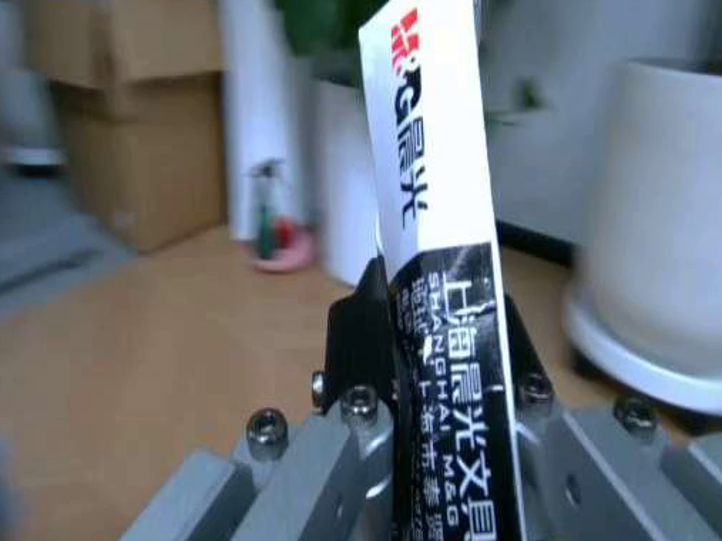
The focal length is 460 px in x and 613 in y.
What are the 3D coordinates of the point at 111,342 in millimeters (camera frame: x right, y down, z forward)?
(-593, 128, 1077)

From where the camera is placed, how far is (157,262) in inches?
54.86

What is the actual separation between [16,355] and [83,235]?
39.6cm

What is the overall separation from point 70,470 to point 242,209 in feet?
2.649

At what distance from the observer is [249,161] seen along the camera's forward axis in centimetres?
143.5

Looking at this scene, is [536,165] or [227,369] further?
[536,165]

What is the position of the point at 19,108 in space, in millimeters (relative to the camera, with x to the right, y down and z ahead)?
(-1330, -471, 1766)

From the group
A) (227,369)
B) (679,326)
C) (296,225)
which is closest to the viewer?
(679,326)

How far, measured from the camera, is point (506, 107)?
4.744ft

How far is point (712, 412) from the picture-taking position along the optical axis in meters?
0.831

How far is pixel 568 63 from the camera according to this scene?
1315 millimetres

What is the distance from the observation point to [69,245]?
131.8 centimetres

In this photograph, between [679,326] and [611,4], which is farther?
[611,4]

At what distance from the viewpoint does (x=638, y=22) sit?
119.6cm

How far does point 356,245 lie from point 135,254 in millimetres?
719

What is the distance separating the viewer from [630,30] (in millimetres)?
1211

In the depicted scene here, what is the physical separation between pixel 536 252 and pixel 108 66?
133.1cm
